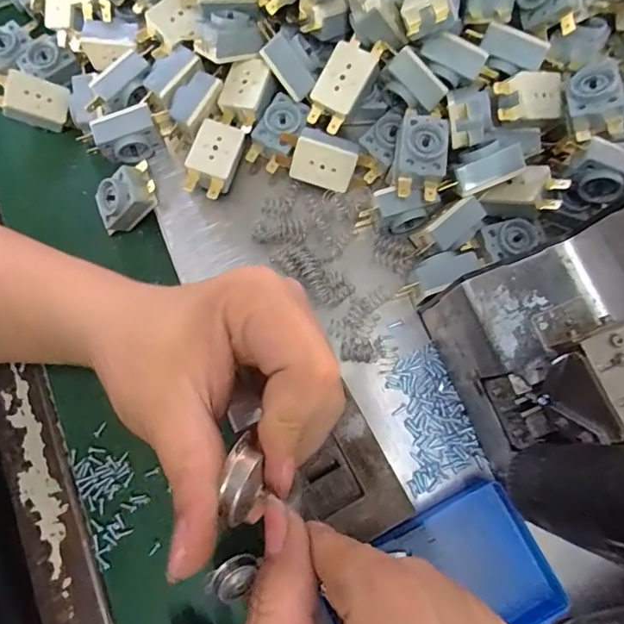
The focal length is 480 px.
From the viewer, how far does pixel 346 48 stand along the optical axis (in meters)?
0.281

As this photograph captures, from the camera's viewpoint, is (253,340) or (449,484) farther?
(449,484)

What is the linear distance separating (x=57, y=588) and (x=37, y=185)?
0.277 metres

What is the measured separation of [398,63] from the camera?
279mm

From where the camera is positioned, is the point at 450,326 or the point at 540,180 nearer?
the point at 450,326

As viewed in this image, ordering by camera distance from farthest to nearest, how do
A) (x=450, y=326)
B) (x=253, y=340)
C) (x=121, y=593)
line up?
1. (x=121, y=593)
2. (x=450, y=326)
3. (x=253, y=340)

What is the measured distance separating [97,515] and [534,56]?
14.65 inches

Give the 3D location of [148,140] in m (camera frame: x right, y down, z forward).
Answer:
(-0.101, -0.107, 0.293)

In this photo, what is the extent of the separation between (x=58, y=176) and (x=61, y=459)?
0.668 ft

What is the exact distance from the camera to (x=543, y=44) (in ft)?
0.914

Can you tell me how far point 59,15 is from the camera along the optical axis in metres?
0.311

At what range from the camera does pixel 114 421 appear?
30.2 centimetres

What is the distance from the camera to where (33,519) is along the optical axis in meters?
0.282

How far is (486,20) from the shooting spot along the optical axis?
0.281m

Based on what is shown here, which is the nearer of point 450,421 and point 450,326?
point 450,326

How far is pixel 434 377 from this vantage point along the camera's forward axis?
285 mm

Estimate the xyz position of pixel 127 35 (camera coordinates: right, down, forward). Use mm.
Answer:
(-116, -175, 298)

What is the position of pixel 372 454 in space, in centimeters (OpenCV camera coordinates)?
(3.2, 7.4, 25.2)

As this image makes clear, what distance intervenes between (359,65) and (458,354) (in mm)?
175

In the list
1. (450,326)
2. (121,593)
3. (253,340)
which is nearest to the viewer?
(253,340)

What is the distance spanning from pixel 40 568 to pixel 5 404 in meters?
0.099

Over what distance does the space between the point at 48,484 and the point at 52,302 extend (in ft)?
0.455

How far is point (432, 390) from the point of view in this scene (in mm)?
283
